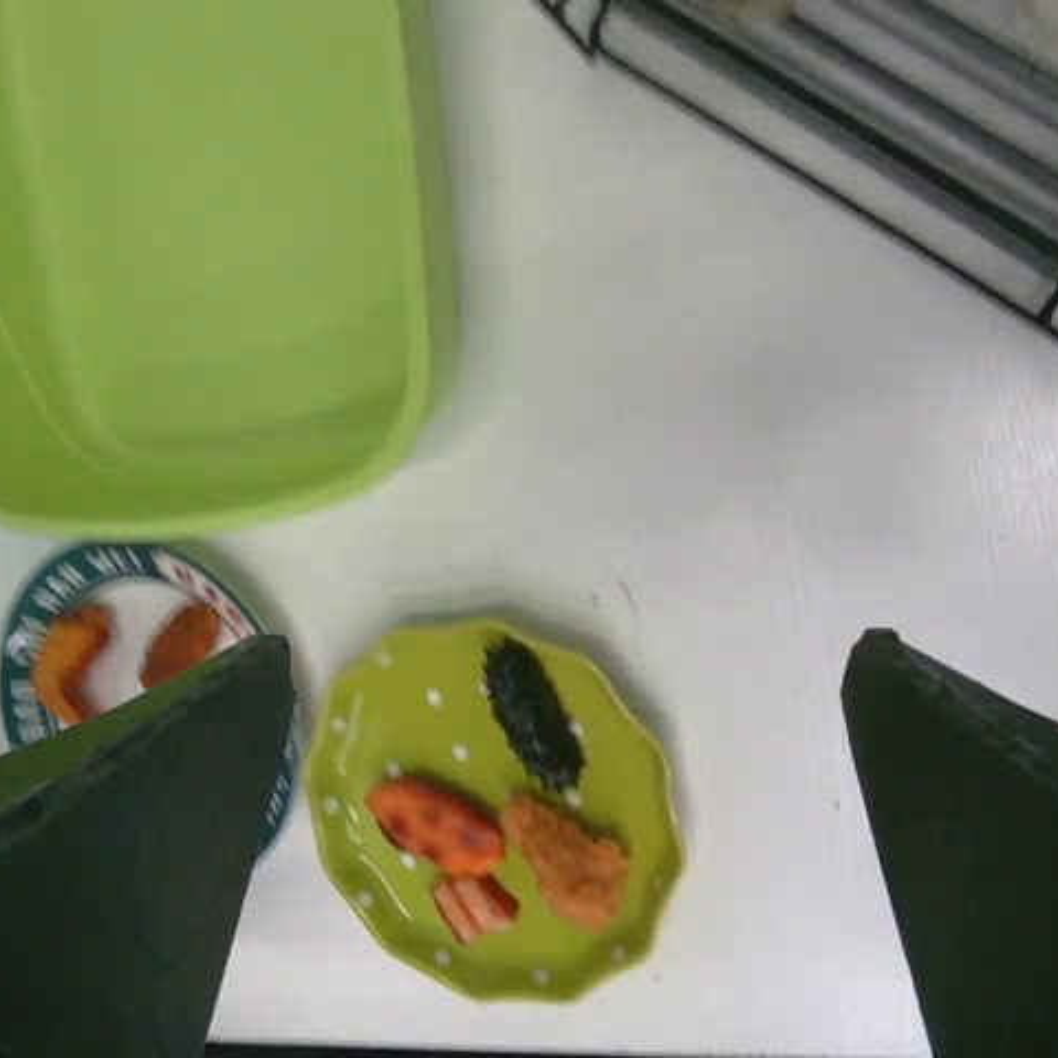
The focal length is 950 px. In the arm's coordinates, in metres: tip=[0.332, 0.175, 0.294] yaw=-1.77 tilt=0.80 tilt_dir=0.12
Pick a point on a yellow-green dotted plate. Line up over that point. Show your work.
Yellow-green dotted plate: pixel (408, 726)
Where the gripper would land: (777, 494)
Error right in the picture ≈ -0.178 m
Error up in the picture ≈ -0.119 m
Picture right, in the arm's axes = (cos(yaw), sin(yaw)) = (cos(-1.77), sin(-1.77)) = (-0.198, -0.980)
Picture up, in the arm's axes = (-sin(yaw), cos(yaw)) = (0.980, -0.198)
Move = error right * picture right + error up * picture up = -0.178 * (-0.198, -0.980) + (-0.119) * (0.980, -0.198) = (-0.081, 0.198) m
New position = tip + move = (0.332, 0.175) + (-0.081, 0.198) = (0.251, 0.373) m
Distance to move = sqrt((-0.081)^2 + 0.198^2) = 0.214 m
Lined up to begin with (within 0.02 m)? 0.214 >= 0.02, so no
